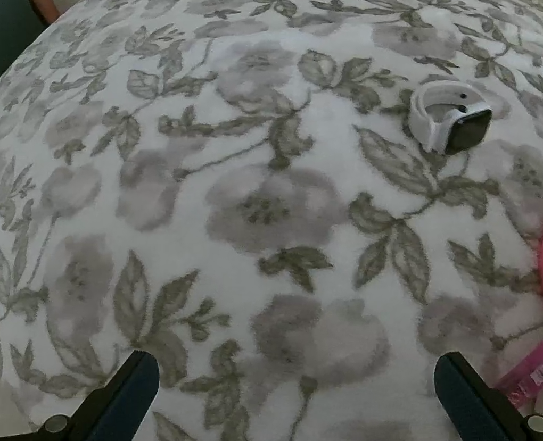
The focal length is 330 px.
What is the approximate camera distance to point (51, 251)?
19.4cm

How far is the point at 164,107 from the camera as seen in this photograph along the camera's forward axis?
9.00 inches

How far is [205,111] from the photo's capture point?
0.715 ft

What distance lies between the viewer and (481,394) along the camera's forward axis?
0.067 metres

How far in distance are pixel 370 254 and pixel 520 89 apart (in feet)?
0.660

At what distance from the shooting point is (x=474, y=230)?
0.155 m

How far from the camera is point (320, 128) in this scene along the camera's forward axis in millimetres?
196

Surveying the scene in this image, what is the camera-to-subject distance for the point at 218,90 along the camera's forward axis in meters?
0.225

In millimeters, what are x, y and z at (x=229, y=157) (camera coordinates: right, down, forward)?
(-26, -39, 197)

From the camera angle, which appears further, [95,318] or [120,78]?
[120,78]

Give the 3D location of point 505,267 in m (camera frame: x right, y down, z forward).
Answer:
(0.127, 0.022, 0.144)

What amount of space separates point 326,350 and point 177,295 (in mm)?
82

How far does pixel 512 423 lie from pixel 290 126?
189 mm

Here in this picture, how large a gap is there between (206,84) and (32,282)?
0.634ft

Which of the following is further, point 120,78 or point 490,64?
point 120,78

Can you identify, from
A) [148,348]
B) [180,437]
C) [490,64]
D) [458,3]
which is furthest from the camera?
[458,3]

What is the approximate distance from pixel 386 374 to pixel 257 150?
5.65 inches

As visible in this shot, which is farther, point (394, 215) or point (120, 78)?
point (120, 78)

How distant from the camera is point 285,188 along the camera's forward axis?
0.182 m

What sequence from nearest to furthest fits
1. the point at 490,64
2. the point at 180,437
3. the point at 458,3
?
the point at 180,437
the point at 490,64
the point at 458,3

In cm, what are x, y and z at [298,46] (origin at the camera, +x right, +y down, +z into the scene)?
(1.9, -13.9, 23.3)

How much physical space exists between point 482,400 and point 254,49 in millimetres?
266

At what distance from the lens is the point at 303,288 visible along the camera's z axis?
0.517ft
